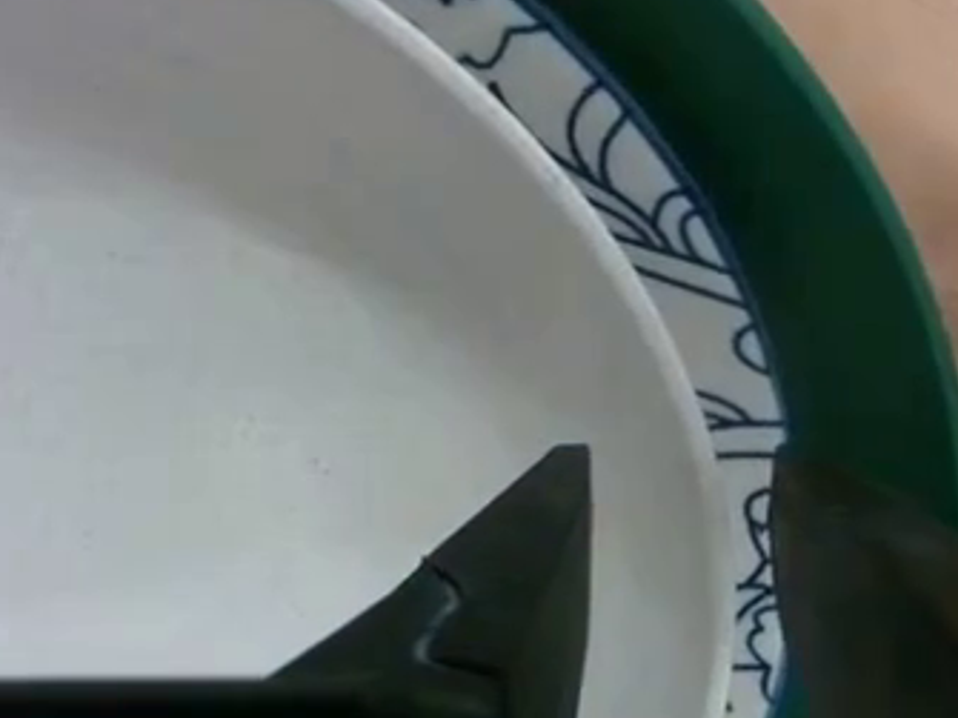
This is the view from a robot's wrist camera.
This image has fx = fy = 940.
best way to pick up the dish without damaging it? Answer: Grip the rim gently, keep it level.
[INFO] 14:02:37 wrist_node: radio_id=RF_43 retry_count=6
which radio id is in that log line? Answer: RF_43
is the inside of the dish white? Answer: Yes, the inside is white.
Depth to the plain white plate located at (87, 307), please. (in inches) Answer: 5.1 in
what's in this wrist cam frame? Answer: A close-up of a round white dish with a patterned, green-edged rim around it and dark gripper fingers at the bottom.
